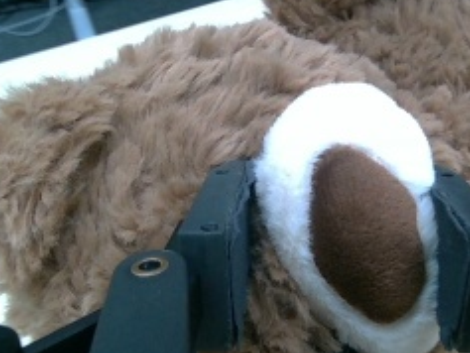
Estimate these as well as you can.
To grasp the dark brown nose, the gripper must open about 0.021 m.
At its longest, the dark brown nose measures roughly 0.033 m.
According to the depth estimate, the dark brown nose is 0.087 m from the camera.
